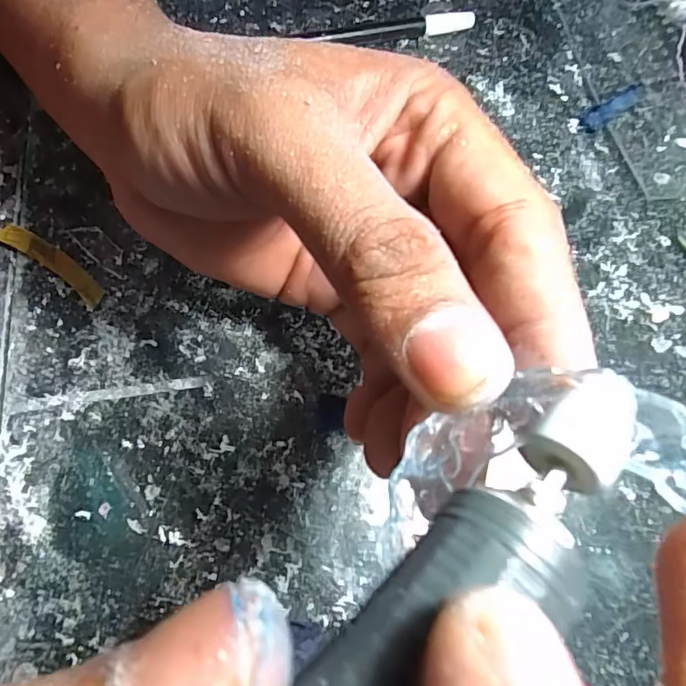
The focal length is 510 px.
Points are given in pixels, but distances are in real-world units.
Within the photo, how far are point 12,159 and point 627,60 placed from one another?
0.284 meters

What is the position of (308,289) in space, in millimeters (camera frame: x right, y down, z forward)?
(-11, -17, 152)

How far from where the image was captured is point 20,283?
176 millimetres

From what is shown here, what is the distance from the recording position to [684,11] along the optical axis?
24.8 centimetres

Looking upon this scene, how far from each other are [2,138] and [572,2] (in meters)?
0.283

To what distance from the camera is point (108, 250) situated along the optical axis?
18.3 cm

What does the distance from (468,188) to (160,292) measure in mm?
119

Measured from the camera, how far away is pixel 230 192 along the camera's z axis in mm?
104

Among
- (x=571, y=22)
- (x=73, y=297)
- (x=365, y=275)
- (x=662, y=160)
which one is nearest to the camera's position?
(x=365, y=275)

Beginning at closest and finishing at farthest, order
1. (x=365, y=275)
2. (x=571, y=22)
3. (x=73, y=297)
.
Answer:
(x=365, y=275) < (x=73, y=297) < (x=571, y=22)

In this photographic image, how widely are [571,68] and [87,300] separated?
24.1cm

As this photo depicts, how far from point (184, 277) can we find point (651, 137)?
8.17 inches

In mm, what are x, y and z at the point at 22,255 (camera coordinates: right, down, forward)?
(-124, -34, 178)

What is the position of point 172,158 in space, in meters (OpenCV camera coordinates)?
(-0.038, -0.042, 0.105)

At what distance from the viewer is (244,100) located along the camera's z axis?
0.093 m

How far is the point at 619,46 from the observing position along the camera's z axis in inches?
9.82

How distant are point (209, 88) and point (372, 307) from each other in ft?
0.188

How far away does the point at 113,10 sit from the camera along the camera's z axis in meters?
0.126

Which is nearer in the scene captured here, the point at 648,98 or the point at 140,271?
the point at 140,271

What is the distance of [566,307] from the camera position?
97 millimetres

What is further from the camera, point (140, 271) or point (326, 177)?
point (140, 271)

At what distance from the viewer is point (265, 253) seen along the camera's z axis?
0.149 m
